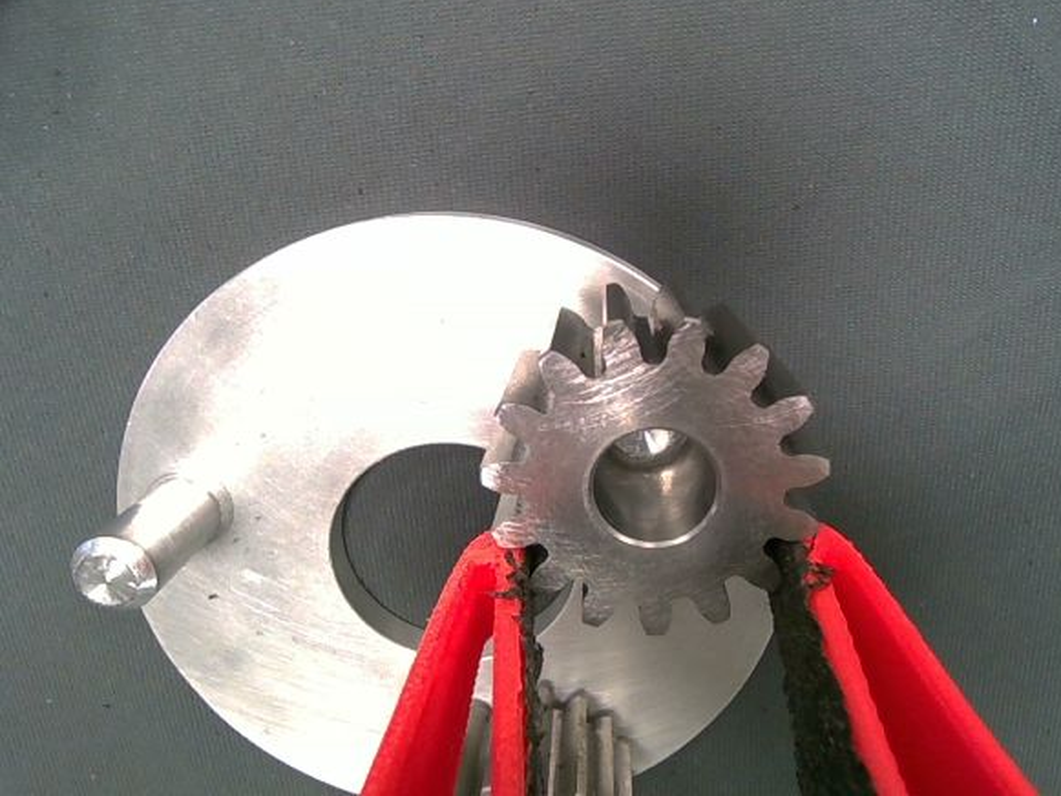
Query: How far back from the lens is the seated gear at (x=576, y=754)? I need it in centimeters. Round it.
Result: It's 14 centimeters away.
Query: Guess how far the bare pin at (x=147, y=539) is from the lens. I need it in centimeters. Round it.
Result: The camera is 12 centimeters from the bare pin at (x=147, y=539).
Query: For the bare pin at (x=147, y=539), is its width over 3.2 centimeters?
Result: no
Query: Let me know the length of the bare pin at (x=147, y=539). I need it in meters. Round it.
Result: Roughly 0.03 meters at its longest.
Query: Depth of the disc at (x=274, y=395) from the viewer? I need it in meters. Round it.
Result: Estimated at 0.13 meters.
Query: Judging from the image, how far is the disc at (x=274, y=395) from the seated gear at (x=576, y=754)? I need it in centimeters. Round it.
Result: 9 centimeters
